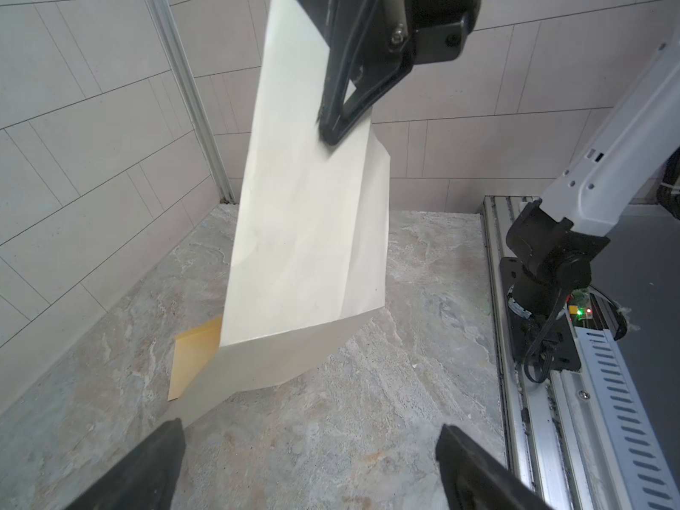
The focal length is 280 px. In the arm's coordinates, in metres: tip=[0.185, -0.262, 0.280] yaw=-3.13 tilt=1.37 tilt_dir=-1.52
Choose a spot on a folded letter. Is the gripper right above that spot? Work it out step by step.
Folded letter: at (304, 221)
Spot straight below the gripper: below the image
Error right in the image ≈ 0.004 m
Error up in the image ≈ 0.084 m
Image right, in the arm's axes = (cos(yaw), sin(yaw)) = (cos(-3.13), sin(-3.13)) = (-1.000, -0.012)
Image up, in the arm's axes = (-sin(yaw), cos(yaw)) = (0.012, -1.000)
Move = error right × image right + error up × image up = 0.004 × (-1.000, -0.012) + 0.084 × (0.012, -1.000) = (-0.003, -0.084) m
Target = tip + move = (0.185, -0.262) + (-0.003, -0.084) = (0.182, -0.346) m
Distance to move = √((-0.003)² + (-0.084)²) = 0.084 m
Lined up (within 0.02 m)? 0.084 ≥ 0.02, so no
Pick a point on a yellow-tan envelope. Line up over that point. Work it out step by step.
Yellow-tan envelope: at (191, 357)
Spot straight below the gripper: below the image
Error right in the image ≈ -0.251 m
Error up in the image ≈ 0.252 m
Image right, in the arm's axes = (cos(yaw), sin(yaw)) = (cos(-3.13), sin(-3.13)) = (-1.000, -0.012)
Image up, in the arm's axes = (-sin(yaw), cos(yaw)) = (0.012, -1.000)
Move = error right × image right + error up × image up = -0.251 × (-1.000, -0.012) + 0.252 × (0.012, -1.000) = (0.254, -0.249) m
Target = tip + move = (0.185, -0.262) + (0.254, -0.249) = (0.439, -0.511) m
Distance to move = √(0.254² + (-0.249)²) = 0.356 m
Lined up before moving (within 0.02 m)? 0.356 ≥ 0.02, so no
